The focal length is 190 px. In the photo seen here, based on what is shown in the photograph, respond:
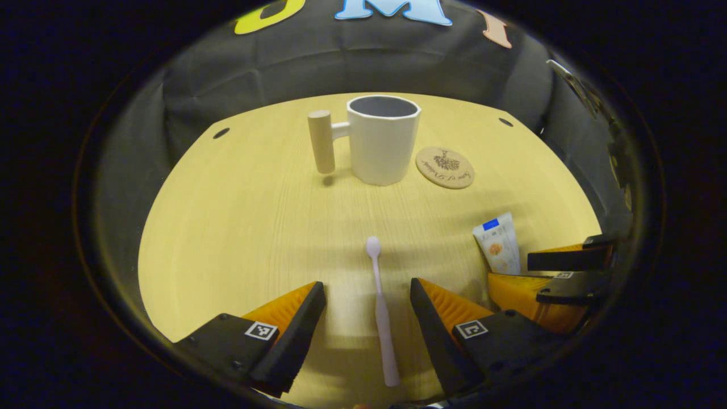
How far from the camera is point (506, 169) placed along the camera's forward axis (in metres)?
0.26

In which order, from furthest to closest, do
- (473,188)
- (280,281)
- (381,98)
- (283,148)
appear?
(283,148) > (473,188) > (381,98) > (280,281)

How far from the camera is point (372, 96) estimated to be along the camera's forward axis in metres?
0.19

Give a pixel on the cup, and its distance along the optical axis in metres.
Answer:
[383,139], 0.175 metres

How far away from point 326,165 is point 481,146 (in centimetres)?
31.6

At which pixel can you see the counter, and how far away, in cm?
(238, 227), 19.8 cm

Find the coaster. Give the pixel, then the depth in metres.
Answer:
[445,167], 0.254 metres

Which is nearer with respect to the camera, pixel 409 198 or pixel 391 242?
pixel 391 242

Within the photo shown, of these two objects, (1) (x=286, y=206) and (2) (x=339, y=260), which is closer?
(2) (x=339, y=260)

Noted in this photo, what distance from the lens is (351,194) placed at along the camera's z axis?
0.23 m

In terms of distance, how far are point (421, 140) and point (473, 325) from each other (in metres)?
0.32

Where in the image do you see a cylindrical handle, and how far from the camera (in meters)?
(321, 141), 0.174 meters

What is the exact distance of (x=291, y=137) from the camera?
30.8cm

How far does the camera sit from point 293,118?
36.0 cm

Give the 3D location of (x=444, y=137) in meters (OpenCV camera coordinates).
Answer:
(0.159, -0.163, 0.308)

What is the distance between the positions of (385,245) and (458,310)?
11.3 centimetres

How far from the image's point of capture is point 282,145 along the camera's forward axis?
0.965ft

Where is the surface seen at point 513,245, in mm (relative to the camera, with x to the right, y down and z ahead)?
(164, 45, 146)

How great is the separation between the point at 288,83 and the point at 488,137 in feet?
2.08

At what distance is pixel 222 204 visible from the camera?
0.721 ft

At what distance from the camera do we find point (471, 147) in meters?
0.29
